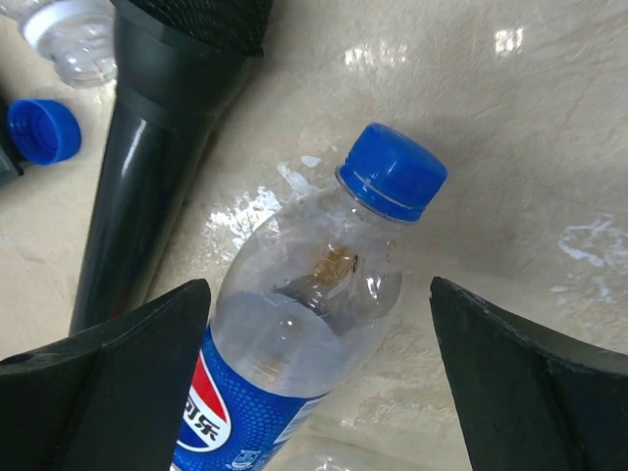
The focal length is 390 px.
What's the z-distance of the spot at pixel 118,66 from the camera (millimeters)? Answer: Roughly 128 millimeters.
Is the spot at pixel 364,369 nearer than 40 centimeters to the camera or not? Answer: Yes.
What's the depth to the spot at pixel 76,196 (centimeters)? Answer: Roughly 21 centimeters.
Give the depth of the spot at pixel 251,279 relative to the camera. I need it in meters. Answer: Roughly 0.14 meters.
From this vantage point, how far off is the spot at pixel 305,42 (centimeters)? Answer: Roughly 14 centimeters.
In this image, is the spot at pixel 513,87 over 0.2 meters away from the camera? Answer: No.
